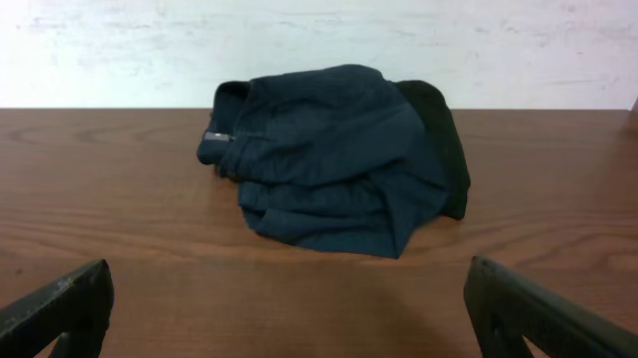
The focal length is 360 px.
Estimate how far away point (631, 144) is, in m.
0.502
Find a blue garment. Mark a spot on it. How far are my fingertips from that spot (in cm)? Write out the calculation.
Where the fingertips would meet: pixel (284, 288), depth ≈ 9.5 cm
Blue garment: pixel (316, 136), depth ≈ 40.7 cm
Forward = object depth − fingertip depth = 40.7 − 9.5 = 31.2 cm
Right of the fingertips ≈ 3.6 cm
Down from the fingertips ≈ -5.7 cm
Straight-line distance = √(forward² + right² + down²) = √(31.2² + 3.6² + (-5.7)²) = 31.9 cm
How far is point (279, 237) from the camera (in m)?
0.338
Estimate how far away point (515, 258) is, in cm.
32.6
